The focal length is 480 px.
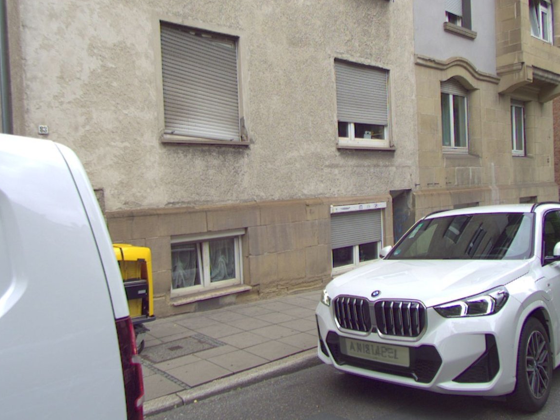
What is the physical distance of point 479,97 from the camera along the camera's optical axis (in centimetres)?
1362

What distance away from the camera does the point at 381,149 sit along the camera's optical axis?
409 inches

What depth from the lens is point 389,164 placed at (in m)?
10.6

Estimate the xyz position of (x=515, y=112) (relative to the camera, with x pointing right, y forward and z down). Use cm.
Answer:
(745, 1580, -298)

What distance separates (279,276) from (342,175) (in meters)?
2.50

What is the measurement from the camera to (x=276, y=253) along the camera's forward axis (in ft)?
26.9

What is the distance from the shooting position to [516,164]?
15.2m

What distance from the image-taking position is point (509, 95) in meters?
14.9

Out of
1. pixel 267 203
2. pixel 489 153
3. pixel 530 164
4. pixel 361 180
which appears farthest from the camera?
pixel 530 164

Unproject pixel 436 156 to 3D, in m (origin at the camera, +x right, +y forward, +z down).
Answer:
(3.77, 11.92, -1.24)

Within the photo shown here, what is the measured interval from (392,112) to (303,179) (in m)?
3.24

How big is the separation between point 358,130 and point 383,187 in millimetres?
2332

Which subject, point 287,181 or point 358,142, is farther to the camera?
point 358,142

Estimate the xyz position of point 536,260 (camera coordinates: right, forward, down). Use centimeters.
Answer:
(220, 432, 42)

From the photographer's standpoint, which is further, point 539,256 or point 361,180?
point 361,180

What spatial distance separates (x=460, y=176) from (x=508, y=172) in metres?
2.98

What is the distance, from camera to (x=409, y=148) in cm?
1111

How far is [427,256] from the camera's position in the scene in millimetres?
4899

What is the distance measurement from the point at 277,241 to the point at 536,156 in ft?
38.7

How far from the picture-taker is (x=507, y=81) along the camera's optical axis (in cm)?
1426

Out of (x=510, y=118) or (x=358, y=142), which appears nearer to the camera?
(x=358, y=142)

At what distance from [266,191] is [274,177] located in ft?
0.99

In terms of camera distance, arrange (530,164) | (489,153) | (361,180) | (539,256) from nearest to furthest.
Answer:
(539,256)
(361,180)
(489,153)
(530,164)
